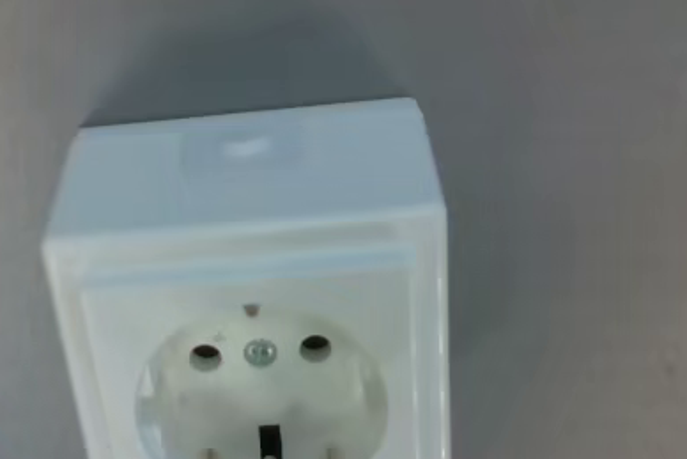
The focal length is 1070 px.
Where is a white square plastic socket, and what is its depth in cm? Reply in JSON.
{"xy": [248, 263], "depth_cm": 15.7}
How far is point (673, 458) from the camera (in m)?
0.23
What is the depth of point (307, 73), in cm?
19.2
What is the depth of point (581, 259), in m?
0.21
